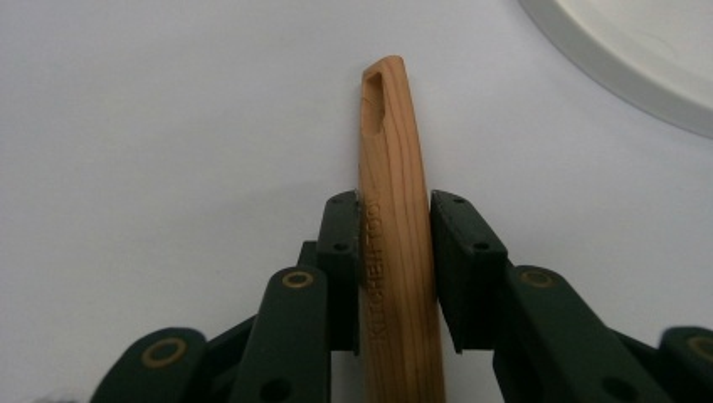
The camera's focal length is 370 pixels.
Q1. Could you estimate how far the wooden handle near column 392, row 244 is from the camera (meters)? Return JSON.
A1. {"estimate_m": 0.088}

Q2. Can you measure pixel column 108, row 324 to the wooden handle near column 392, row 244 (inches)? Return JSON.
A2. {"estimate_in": 3.5}

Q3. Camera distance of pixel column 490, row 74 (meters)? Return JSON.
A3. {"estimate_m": 0.131}

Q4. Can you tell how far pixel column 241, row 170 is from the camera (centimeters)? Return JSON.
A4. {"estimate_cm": 12.1}

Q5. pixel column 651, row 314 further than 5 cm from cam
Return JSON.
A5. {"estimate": true}

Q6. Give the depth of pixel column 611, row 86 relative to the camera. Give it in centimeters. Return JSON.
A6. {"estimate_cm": 12.8}

